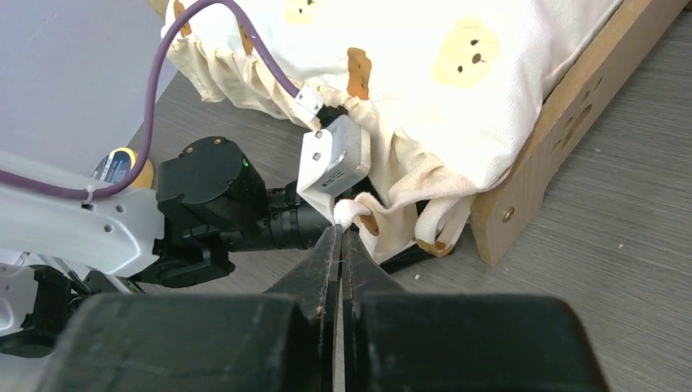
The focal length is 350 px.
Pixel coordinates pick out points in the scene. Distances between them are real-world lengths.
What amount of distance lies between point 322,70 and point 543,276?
0.835ft

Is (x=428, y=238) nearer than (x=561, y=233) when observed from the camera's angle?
Yes

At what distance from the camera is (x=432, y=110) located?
0.205 metres

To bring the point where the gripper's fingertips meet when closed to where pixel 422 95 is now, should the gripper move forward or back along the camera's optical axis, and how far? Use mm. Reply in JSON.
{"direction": "forward", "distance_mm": 59}

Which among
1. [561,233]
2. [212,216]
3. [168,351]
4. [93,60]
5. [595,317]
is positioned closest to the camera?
[168,351]

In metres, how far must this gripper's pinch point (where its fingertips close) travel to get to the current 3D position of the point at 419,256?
0.199

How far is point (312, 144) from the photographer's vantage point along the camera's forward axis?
23.6 centimetres

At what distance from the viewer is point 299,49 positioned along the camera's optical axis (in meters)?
0.271

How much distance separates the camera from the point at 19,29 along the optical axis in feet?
1.737

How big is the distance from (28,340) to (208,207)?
0.304 meters

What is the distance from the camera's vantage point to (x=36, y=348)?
1.234 feet

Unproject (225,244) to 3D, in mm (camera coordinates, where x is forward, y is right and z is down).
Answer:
(298, -104, 40)

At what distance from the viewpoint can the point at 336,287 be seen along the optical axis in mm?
90

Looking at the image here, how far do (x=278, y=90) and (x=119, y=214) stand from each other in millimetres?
159

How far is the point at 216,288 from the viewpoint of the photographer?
1.441ft

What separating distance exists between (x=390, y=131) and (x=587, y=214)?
210mm

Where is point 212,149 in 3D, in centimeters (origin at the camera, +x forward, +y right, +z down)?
(25.1, -9.7, -3.4)

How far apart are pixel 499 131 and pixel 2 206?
0.287m

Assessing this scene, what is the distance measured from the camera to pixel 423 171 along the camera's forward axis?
199 millimetres

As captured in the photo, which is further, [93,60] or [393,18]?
[93,60]

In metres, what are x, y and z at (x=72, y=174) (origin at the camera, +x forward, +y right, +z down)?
(0.247, -0.195, -0.016)

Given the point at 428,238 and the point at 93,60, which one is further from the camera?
the point at 93,60

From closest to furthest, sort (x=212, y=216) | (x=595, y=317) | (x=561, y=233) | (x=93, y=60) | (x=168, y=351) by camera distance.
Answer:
1. (x=168, y=351)
2. (x=212, y=216)
3. (x=595, y=317)
4. (x=561, y=233)
5. (x=93, y=60)

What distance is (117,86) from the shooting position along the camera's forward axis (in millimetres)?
656

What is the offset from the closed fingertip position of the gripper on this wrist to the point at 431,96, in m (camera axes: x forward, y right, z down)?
(0.056, 0.052, -0.075)

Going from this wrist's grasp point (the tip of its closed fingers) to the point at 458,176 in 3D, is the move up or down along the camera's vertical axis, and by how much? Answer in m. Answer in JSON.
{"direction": "up", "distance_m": 0.028}

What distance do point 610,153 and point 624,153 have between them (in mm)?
10
